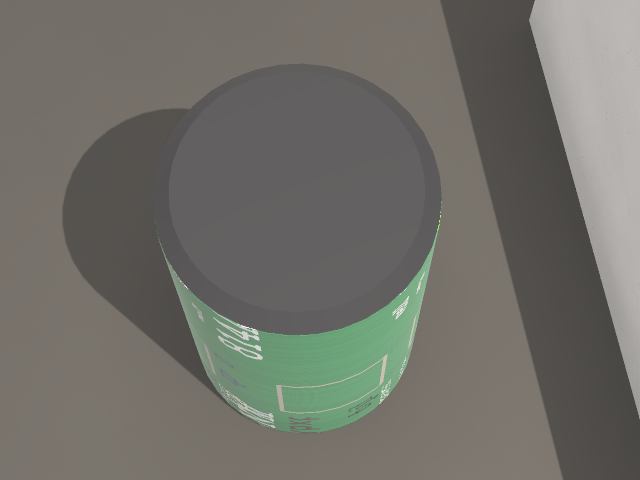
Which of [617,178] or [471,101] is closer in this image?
[617,178]

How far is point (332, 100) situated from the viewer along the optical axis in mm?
326

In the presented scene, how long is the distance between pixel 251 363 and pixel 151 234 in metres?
0.110

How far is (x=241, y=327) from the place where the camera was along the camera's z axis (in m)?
0.315

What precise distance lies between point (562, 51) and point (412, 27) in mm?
57

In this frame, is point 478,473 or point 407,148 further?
point 478,473

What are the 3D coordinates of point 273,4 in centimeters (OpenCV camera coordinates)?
(-1.5, -7.8, 47.1)

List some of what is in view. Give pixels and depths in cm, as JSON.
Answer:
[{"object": "can", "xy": [299, 241], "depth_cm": 31.5}]

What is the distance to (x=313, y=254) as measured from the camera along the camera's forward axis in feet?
1.031

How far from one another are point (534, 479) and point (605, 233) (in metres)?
0.076

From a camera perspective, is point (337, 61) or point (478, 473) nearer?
point (478, 473)

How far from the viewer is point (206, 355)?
38.0 centimetres

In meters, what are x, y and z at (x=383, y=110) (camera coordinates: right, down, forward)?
(0.015, -0.030, 0.325)

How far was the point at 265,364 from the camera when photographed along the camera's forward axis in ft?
1.125

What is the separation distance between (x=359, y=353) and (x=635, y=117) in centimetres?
9.9

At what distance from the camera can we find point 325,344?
12.72 inches

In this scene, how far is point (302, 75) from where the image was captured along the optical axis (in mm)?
328

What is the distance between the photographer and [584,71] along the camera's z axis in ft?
1.353
